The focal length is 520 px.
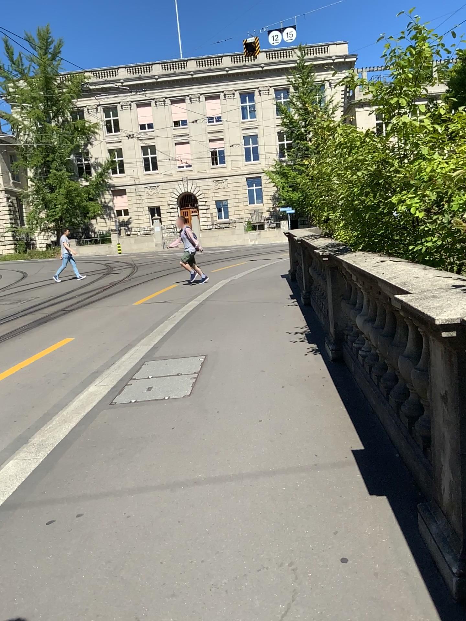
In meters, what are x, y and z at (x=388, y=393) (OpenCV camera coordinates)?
(0.95, 0.52, 3.21)

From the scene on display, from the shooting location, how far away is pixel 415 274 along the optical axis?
2539mm

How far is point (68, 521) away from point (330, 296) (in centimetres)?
315

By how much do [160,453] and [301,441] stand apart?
910 millimetres

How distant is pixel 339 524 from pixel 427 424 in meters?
0.68

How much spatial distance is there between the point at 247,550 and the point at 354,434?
1305 mm

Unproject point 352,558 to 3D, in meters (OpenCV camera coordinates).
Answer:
(0.49, 1.03, 2.14)

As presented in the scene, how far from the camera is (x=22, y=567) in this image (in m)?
2.35

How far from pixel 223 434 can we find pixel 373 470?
3.65ft

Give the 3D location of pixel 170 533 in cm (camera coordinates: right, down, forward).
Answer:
(-30, 107, 246)

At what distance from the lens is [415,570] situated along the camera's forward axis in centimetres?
205

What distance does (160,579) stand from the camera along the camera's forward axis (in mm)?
2146

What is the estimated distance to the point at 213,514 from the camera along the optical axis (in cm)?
258

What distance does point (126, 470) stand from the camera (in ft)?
10.4

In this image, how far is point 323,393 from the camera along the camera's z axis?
422cm

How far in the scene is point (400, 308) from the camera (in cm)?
227

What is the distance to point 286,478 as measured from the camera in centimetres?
285
